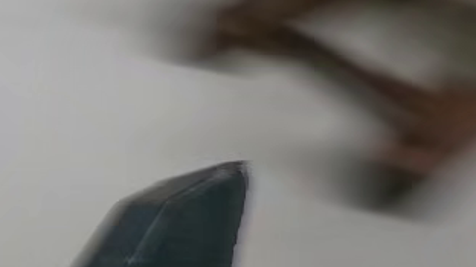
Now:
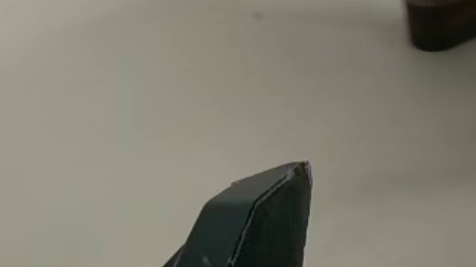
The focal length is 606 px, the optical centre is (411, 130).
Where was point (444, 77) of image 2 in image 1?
[213, 95]
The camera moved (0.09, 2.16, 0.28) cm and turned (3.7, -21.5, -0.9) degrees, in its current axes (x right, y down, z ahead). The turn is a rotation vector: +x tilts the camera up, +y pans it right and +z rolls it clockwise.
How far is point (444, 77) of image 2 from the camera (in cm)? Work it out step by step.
In image 1: (213, 95)
Lens distortion: small
Without the rotation = (213, 95) rotated by (-3.7, 21.5, 0.9) degrees = (447, 134)
Parallax in y = 134 - 77 = 57 px
Pixels from centre = 134 - 130 = 4 px
Depth = (focal length · move down - pixels from centre · move ahead) / parallax = (606 · 2.16 - 4 · 0.28) / 57 = (1308.96 - 1.12) / 57 = 1307.84 / 57 = 22.9 cm
